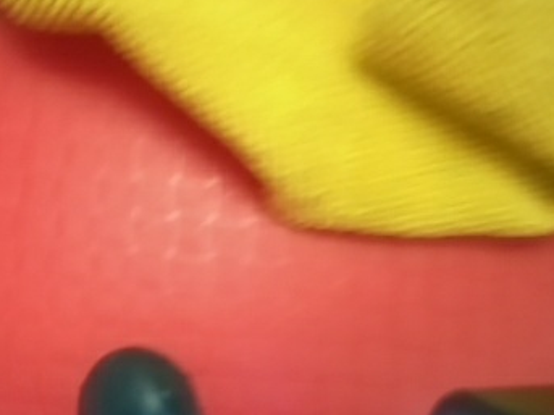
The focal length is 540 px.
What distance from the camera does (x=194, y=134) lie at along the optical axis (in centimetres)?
12.1

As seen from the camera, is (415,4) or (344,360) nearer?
(415,4)

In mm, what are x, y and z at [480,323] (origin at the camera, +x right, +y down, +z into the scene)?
(46, 26, 121)

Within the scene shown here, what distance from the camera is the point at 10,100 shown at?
0.382 feet

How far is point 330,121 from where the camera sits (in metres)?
0.104

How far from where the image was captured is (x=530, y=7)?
0.092m

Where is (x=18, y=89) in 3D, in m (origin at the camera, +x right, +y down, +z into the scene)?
(-0.058, -0.027, 0.117)

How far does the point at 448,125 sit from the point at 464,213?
0.019 metres

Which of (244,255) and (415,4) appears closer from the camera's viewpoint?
(415,4)

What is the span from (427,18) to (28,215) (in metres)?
0.088

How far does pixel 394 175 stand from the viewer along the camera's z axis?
0.108 metres

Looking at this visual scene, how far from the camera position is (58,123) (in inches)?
4.61

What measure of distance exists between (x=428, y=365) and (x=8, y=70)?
11.6cm

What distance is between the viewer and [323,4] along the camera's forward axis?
0.337ft

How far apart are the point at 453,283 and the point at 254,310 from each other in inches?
1.79

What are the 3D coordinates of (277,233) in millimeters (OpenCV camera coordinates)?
(0, 6, 118)

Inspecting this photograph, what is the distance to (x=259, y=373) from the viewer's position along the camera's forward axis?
111 mm

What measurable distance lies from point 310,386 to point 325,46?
6.9 centimetres

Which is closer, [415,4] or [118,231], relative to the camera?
[415,4]

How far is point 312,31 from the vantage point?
0.334ft

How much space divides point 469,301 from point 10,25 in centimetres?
12.3
